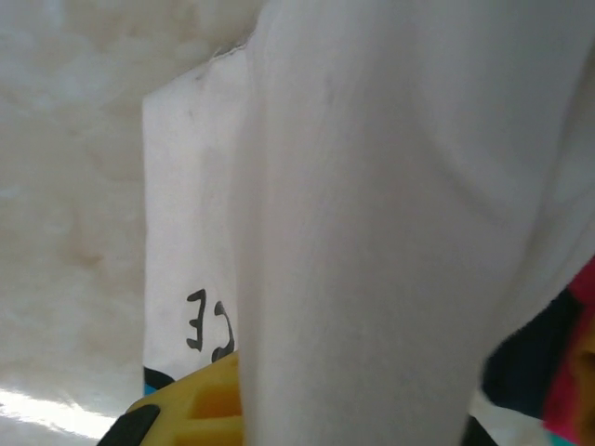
Query: Need depth of pixel column 543, row 372 from the camera. Tell me briefly.
Result: Close to 7.2 inches.
Query: checking depth order, pixel column 82, row 377 or pixel column 193, row 260 nearer the camera? Answer in a sentence.
Result: Pixel column 193, row 260 sits closer.
Query: Give me the range from the camera to pixel column 99, row 73. Tell me briefly.
Result: Around 8.0 inches.
Query: distance from pixel column 44, row 253 to pixel column 96, row 373? Tell me briefly.
Result: Around 2.9 inches, point to point.
Query: Need depth of pixel column 44, row 253 from the camera. Answer in a sentence.
Result: Its depth is about 7.9 inches.
Query: Range to pixel column 96, row 373? Tell me briefly.
Result: Estimated at 8.0 inches.
Query: please estimate depth for pixel column 186, row 176
Tell me briefly.
Result: Somewhere near 6.5 inches.
